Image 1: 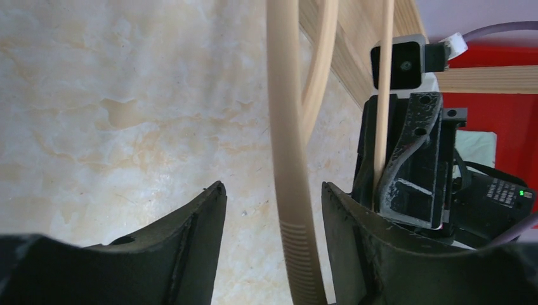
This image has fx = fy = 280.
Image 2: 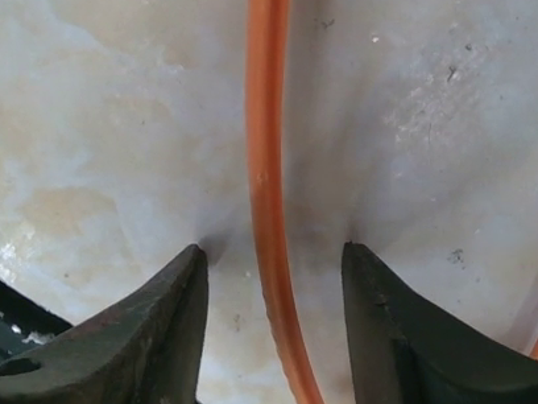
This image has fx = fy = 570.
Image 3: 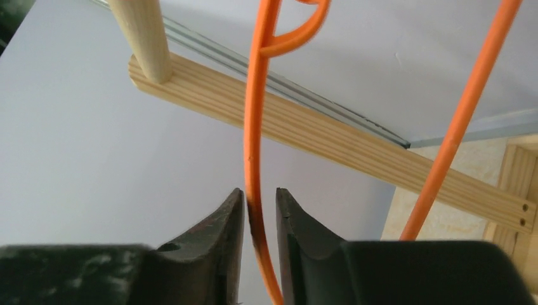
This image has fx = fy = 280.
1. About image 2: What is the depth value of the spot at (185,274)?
4.7 inches
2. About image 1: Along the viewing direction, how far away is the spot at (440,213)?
7.5 inches
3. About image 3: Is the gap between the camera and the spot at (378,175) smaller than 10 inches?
no
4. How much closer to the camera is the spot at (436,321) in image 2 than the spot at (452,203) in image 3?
10.8 inches
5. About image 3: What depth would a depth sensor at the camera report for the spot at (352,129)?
12.9 inches
